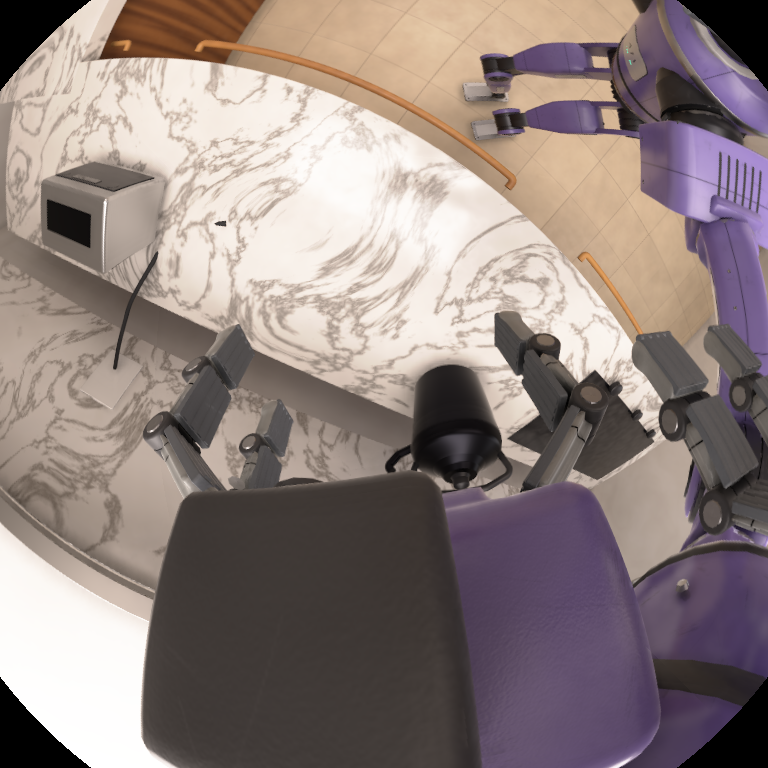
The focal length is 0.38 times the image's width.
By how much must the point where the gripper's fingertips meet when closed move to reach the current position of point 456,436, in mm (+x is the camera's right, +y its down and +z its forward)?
(151, 124, 421)

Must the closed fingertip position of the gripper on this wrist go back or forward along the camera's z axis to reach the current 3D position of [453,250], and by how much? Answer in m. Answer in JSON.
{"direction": "forward", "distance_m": 0.386}

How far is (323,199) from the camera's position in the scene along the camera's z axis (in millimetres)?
473

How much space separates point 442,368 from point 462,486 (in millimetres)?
298

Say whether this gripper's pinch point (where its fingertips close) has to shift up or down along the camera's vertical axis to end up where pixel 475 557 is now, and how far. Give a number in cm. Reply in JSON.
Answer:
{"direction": "down", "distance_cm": 4.2}

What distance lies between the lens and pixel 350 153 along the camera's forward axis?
1.342ft

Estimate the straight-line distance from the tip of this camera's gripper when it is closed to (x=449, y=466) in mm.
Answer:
499

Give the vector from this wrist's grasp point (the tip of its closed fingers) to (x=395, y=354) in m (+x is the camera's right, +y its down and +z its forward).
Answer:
(0.033, -0.058, 0.582)

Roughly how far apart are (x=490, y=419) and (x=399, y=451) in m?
0.225

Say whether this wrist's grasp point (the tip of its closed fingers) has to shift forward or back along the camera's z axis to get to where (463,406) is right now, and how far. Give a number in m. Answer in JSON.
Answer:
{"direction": "forward", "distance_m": 0.462}

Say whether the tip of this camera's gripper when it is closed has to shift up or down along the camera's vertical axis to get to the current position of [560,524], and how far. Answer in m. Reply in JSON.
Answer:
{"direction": "down", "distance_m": 0.038}

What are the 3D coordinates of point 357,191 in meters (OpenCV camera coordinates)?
(-0.050, -0.361, 0.462)

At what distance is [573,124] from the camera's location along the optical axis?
42.7 centimetres

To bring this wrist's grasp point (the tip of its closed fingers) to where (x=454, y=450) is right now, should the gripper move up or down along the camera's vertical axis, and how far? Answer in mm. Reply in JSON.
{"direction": "down", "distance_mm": 155}

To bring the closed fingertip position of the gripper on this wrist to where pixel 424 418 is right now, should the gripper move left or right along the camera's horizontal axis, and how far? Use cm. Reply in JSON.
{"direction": "right", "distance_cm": 9.4}

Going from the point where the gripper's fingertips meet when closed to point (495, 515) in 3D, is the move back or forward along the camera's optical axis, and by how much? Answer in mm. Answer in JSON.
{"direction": "back", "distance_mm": 114}

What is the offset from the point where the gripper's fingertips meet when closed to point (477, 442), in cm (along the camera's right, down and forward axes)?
(19.8, 13.9, 42.4)

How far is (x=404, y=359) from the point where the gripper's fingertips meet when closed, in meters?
0.597

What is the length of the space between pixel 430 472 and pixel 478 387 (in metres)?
0.236

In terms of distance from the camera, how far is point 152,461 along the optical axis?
548 millimetres
